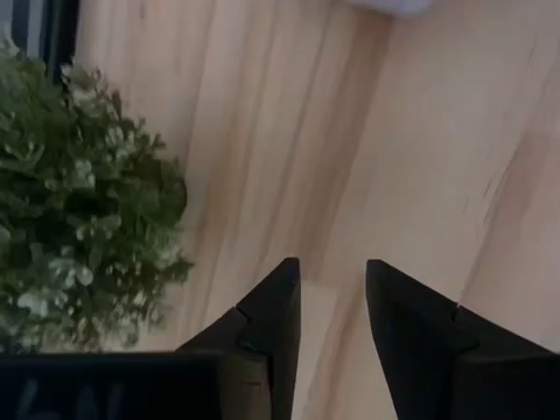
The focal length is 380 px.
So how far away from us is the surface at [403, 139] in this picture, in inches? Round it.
Close to 11 in.
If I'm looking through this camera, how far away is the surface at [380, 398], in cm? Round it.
The depth is 33 cm.
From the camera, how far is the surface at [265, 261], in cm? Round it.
34 cm from the camera.
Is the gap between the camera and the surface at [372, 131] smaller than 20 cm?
no
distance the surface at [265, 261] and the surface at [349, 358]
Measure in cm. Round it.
Close to 11 cm.
